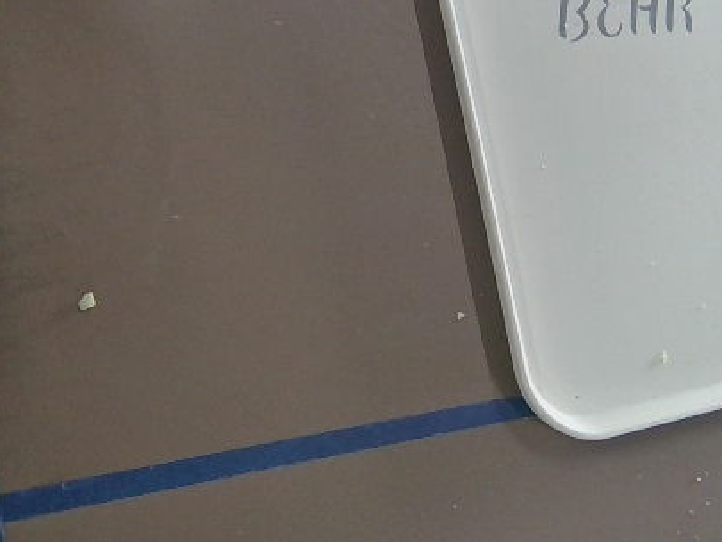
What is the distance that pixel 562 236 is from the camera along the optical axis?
0.364 m

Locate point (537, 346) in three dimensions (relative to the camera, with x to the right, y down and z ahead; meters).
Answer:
(0.076, 0.033, 0.352)

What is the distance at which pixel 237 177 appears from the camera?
0.329m

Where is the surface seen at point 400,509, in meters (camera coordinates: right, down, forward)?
(0.016, 0.094, 0.326)

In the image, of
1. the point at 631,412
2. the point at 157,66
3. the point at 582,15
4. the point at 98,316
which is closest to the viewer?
the point at 98,316

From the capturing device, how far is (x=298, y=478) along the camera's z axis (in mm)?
317

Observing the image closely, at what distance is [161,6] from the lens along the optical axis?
33.1 cm

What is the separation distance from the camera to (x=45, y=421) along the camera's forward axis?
0.297 metres

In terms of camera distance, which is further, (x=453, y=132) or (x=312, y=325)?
(x=453, y=132)

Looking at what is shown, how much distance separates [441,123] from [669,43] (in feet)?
0.432

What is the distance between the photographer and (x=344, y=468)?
0.323 m

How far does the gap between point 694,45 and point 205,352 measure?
0.278 m

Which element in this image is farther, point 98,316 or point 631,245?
point 631,245

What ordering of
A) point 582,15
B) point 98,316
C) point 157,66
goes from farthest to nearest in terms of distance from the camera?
point 582,15 > point 157,66 > point 98,316

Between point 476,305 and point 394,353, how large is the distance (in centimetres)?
4.2

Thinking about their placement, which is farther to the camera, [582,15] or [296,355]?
[582,15]

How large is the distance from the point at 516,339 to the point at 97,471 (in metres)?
0.170

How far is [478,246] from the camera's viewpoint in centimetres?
35.3

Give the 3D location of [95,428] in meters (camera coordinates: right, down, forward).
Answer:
(-0.094, 0.056, 0.300)

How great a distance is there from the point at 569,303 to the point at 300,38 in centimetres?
16.2

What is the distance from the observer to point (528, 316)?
35.3cm

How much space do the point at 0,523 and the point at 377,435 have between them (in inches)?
5.35

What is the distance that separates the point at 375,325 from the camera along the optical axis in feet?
1.100
